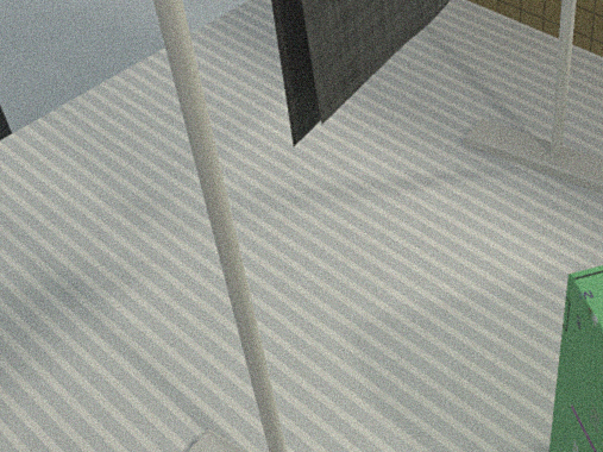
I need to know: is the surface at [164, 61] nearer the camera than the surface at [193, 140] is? nope
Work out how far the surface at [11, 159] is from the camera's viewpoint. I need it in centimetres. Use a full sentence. The range from the camera to the surface at [11, 159] is 88.5 centimetres.
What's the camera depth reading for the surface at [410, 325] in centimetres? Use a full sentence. The surface at [410, 325] lies at roughly 69.3 centimetres from the camera.
